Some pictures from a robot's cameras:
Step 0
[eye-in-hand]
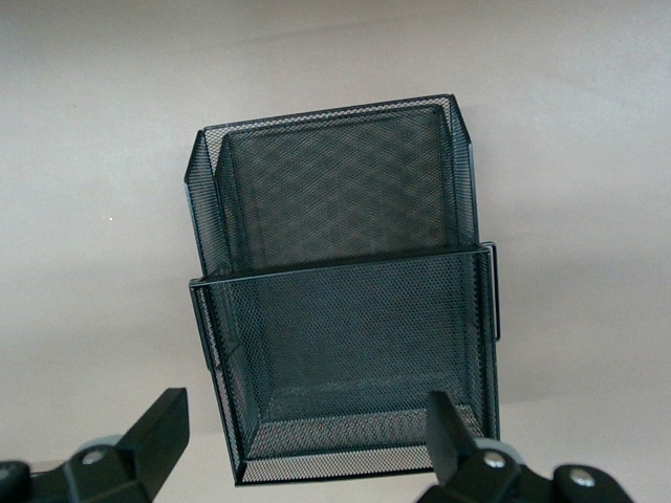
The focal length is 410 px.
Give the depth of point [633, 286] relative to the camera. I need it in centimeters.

That's 46.8 cm.

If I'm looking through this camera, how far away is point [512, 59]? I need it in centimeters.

About 42.8 cm.

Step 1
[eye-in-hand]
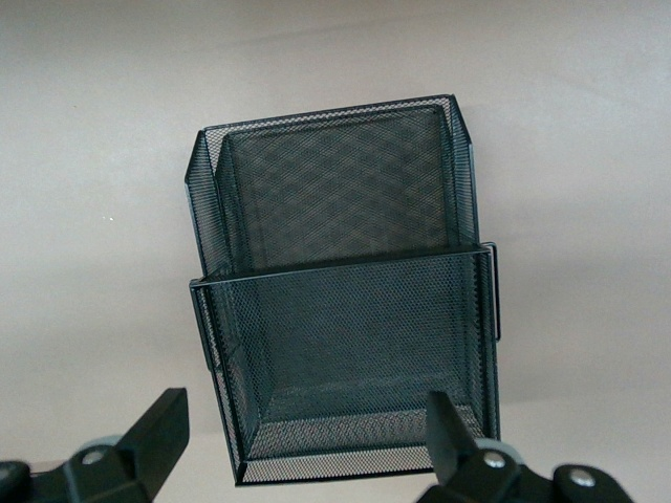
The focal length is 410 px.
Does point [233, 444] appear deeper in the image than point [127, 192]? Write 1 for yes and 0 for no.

0

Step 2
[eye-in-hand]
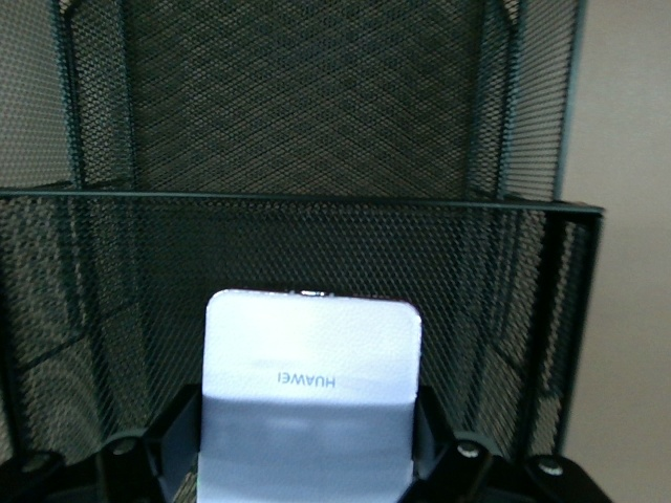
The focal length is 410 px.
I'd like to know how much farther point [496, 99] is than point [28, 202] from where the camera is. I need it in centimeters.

Depth difference is 5.6 cm.

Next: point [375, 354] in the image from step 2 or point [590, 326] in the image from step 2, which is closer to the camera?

Point [375, 354] in the image from step 2 is closest.

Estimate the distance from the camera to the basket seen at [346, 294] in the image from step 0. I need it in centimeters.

I'd say 47.8 cm.

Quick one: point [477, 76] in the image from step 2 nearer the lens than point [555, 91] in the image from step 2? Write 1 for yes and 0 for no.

0

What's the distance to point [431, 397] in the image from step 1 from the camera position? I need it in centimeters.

Maybe 14.3 cm.

